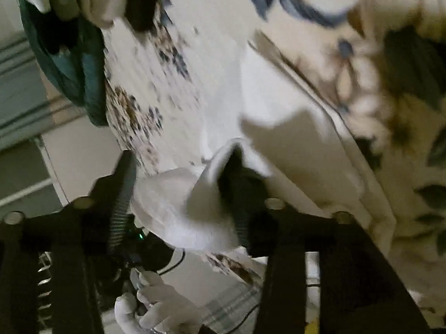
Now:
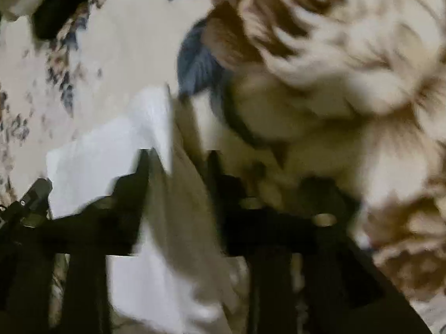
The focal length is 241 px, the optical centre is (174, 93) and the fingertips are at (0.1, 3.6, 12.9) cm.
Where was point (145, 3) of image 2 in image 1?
out of view
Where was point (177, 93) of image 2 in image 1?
[256, 13]
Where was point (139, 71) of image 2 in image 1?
[223, 9]
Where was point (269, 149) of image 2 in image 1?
[346, 23]
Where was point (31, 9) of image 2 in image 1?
[121, 10]
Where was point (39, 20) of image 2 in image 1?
[133, 18]
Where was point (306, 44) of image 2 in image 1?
out of view
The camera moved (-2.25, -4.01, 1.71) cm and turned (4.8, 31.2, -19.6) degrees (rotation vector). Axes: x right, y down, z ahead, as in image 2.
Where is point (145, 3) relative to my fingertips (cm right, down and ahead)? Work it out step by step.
In image 1: out of view, so can't triangulate
Depth by eye ≈ 18.9 cm
Right of the camera ≈ -2.4 cm
Down from the camera ≈ -7.5 cm
From the fingertips = (right, down, depth) − fingertips = (-2.4, -7.5, 18.9) − (0.1, 3.6, 12.9) = (-2.5, -11.1, 6.0) cm
Would closing now pinch that exact spot? no
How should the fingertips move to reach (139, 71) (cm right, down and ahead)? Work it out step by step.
In image 1: (223, 9)
Lens distortion: small
With the camera's turn undone = (223, 9) rotated by (-4.8, -31.2, 19.6) degrees = (113, 29)
Disparity in y = 29 − 71 = -42 px
Pixels from centre = 29 − 93 = -64 px
Depth = (focal length × move down − pixels from centre × move ahead) ÷ disparity = (241 × (-4.01) − (-64) × 1.71) ÷ (-42) = (-966.41 − (-109.44)) ÷ (-42) = -856.97 ÷ (-42) = 20.4 cm
Right of the camera = (x − centre x) × depth ÷ focal length = (139 − 174) × 20.4 ÷ 241 = -3.0 cm
Down from the camera = (y − centre y) × depth ÷ focal length = (71 − 93) × 20.4 ÷ 241 = -1.9 cm
From the fingertips = (right, down, depth) − fingertips = (-3.0, -1.9, 20.4) − (0.1, 3.6, 12.9) = (-3.1, -5.5, 7.5) cm
Would closing now pinch that exact spot? no
